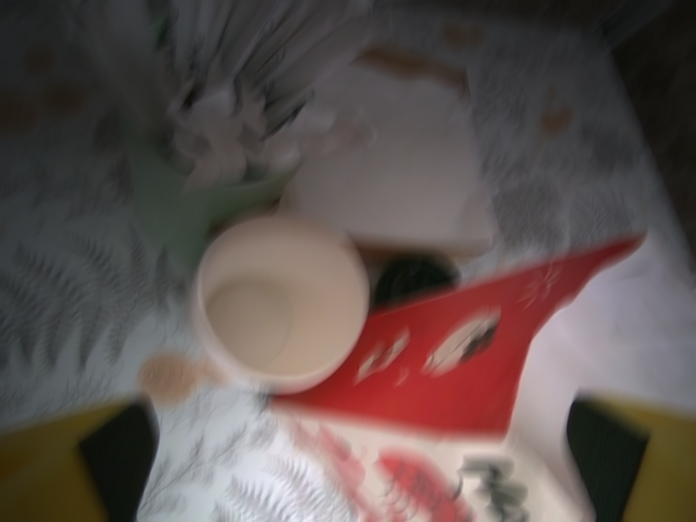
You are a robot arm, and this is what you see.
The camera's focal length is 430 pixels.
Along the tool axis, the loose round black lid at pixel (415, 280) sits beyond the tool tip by 28 cm.
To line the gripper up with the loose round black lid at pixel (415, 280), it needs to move 6 cm to the right.
